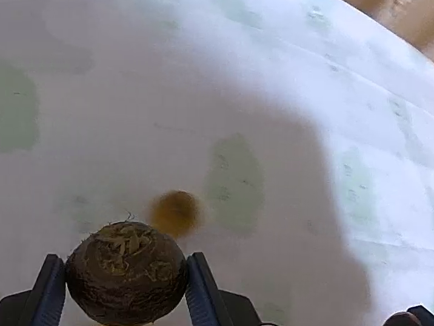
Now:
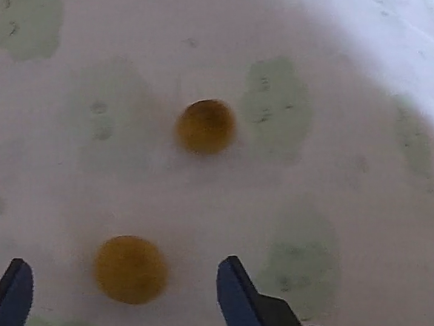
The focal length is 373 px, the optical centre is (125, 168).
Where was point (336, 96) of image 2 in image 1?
[288, 165]
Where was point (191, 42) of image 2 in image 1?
[157, 126]
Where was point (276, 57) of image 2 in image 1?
[234, 133]
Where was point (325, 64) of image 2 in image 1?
[278, 134]
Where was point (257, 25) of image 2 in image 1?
[216, 101]
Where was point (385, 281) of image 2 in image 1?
[334, 325]
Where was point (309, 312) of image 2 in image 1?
out of view
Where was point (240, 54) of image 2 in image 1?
[201, 134]
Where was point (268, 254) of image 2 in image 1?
hidden
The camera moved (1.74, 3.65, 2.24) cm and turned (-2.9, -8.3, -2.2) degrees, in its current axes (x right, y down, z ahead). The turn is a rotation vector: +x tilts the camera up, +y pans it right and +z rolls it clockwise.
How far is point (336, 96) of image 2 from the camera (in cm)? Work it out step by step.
Match in image 1: (288, 165)
Lens distortion: too large to triangulate
Depth ≈ 20.9 cm
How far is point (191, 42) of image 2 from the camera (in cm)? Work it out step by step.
Match in image 1: (157, 126)
Lens distortion: too large to triangulate
Depth ≈ 20.7 cm
